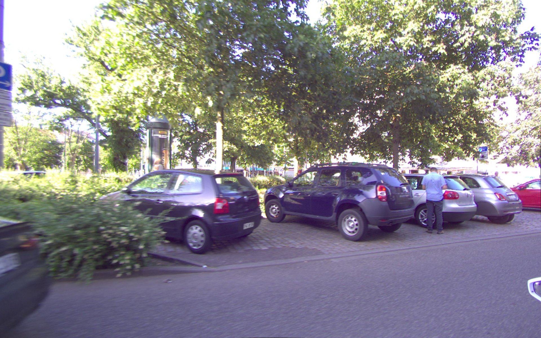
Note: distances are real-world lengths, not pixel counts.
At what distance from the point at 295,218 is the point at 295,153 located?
9.31 metres

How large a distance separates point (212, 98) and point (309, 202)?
3428 millimetres

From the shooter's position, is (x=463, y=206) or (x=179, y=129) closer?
(x=463, y=206)

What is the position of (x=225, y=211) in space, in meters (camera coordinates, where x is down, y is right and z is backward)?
(0.68, -0.82, -4.84)

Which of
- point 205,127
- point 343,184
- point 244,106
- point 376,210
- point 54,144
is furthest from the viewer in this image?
point 54,144

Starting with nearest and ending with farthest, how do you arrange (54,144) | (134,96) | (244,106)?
(134,96)
(244,106)
(54,144)

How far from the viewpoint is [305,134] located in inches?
398

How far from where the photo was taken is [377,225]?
7278mm

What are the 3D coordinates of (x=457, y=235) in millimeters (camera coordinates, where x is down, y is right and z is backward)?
(1490, 4473, -6704)

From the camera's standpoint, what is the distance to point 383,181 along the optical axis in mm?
5900

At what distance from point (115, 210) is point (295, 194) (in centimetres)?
441

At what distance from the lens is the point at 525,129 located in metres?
18.4

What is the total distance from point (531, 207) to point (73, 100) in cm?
4207

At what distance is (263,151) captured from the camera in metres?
28.7

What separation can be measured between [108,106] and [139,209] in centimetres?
588

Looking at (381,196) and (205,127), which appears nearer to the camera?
(381,196)

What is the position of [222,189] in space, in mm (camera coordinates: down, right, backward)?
(320, -921, -5141)

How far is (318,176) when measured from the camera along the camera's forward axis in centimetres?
704

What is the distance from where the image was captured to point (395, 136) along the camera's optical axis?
1236 cm

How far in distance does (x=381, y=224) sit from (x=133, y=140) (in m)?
35.5

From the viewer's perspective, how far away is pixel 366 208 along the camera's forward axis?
19.1ft

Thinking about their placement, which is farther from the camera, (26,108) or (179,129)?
(26,108)

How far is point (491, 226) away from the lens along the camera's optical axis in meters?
7.85
